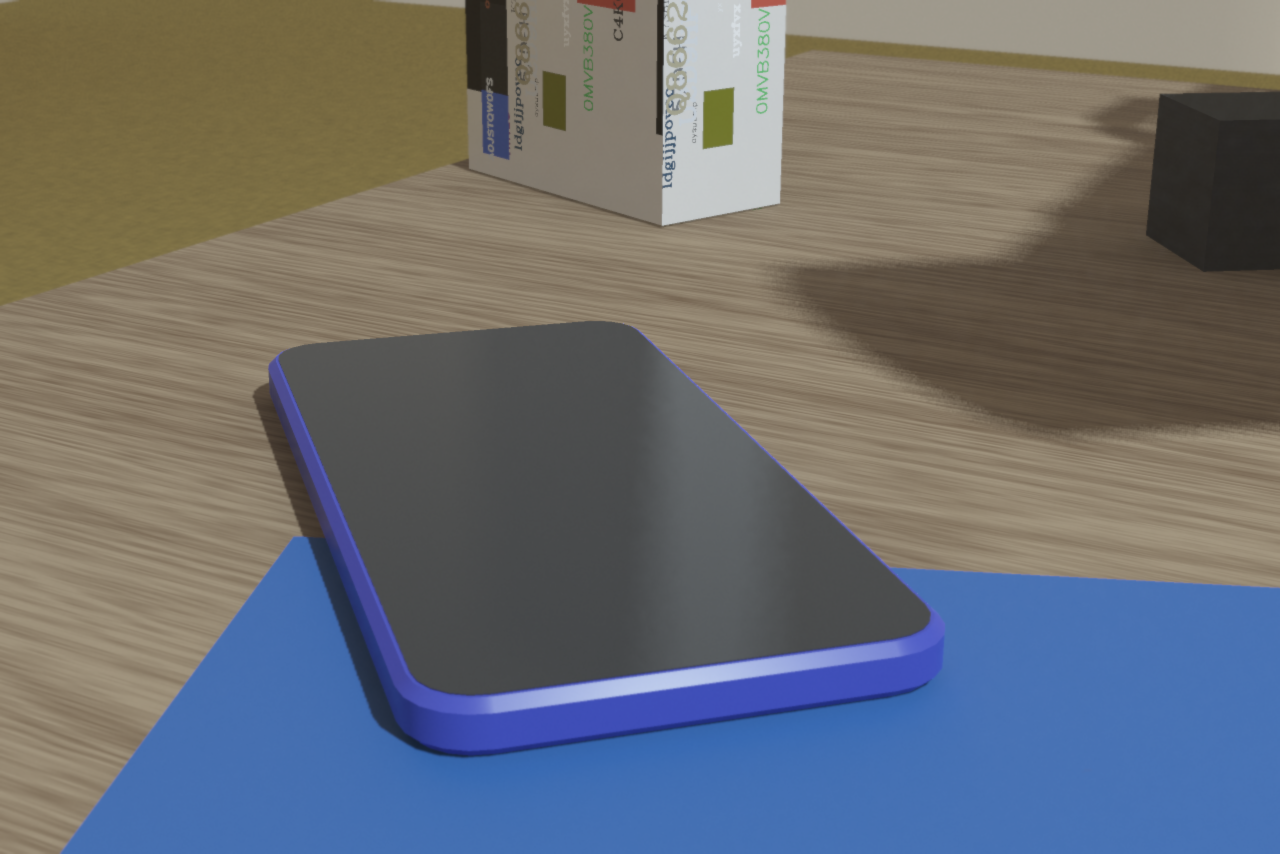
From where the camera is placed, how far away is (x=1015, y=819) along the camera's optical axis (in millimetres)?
222

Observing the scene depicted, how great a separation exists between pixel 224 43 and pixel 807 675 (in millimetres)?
4897

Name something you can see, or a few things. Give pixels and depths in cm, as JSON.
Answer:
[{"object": "phone", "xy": [579, 542], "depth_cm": 27.8}]

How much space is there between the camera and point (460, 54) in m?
4.75

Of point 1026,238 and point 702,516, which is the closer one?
point 702,516

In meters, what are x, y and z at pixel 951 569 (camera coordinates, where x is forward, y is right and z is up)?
(0.292, 0.048, -0.022)

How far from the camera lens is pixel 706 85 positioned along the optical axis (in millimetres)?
494

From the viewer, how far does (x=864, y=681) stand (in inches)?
9.73

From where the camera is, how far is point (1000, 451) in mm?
341

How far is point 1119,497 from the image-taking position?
0.32m

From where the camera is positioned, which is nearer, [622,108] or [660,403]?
[660,403]

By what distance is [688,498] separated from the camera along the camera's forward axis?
294 millimetres

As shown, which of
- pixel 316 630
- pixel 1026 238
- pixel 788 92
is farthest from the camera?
pixel 788 92

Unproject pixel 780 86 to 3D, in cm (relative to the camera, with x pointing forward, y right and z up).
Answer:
(51.1, 3.8, 9.2)

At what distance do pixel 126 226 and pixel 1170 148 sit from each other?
275.4 centimetres

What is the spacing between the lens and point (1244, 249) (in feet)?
1.50

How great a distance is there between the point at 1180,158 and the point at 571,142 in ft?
0.53

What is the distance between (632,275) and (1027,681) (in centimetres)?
21.7
